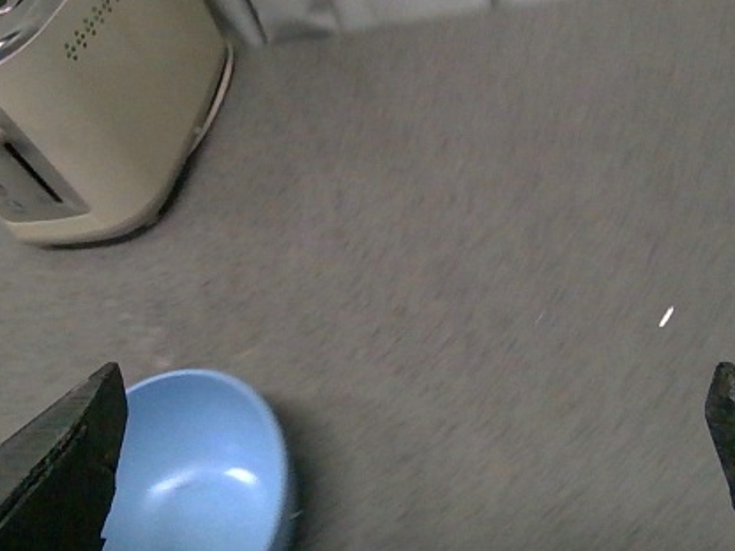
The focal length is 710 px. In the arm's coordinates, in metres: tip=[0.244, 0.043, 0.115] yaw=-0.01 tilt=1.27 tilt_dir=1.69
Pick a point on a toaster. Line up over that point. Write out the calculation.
Toaster: at (59, 64)
Where the gripper would land: below the picture
Error right in the picture ≈ -0.243 m
Error up in the picture ≈ 0.318 m
Picture right, in the arm's axes = (cos(yaw), sin(yaw)) = (cos(-0.01), sin(-0.01)) = (1.000, -0.010)
Picture up, in the arm's axes = (-sin(yaw), cos(yaw)) = (0.010, 1.000)
Move = error right × picture right + error up × picture up = -0.243 × (1.000, -0.010) + 0.318 × (0.010, 1.000) = (-0.240, 0.320) m
Goal = tip + move = (0.244, 0.043) + (-0.240, 0.320) = (0.004, 0.363) m
Distance to move = √((-0.240)² + 0.320²) = 0.400 m
Lined up before the move (within 0.02 m)? 0.400 ≥ 0.02, so no
